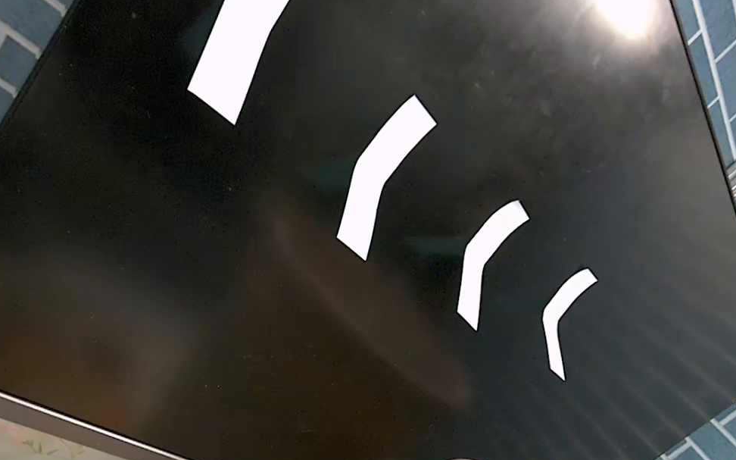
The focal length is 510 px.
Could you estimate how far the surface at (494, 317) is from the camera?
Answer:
339 mm
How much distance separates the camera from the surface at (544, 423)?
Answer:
424 mm
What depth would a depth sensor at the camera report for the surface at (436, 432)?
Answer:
384 mm
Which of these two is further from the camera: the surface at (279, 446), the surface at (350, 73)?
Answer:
the surface at (279, 446)
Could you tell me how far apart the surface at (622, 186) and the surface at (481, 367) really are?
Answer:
140 mm
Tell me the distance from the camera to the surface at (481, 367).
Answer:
362 mm
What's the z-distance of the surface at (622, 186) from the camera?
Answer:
318 mm
